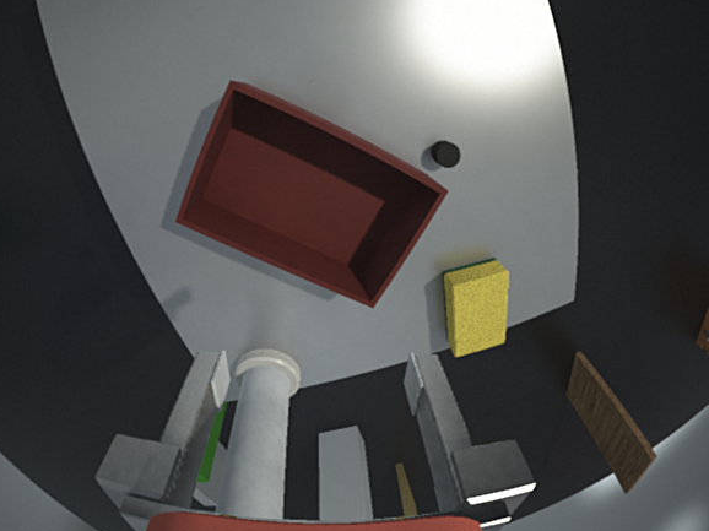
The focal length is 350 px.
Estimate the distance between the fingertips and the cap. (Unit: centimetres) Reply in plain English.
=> Measured from the fingertips, the cap is 28.1 centimeters away.
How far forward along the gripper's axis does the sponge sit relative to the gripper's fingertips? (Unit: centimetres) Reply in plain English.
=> Along the tool axis, the sponge sits beyond the tool tip by 23.6 centimeters.
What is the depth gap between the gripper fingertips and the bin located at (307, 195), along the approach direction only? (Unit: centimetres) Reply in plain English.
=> The along-axis distance from the fingertips to the bin works out to 26.2 centimeters.
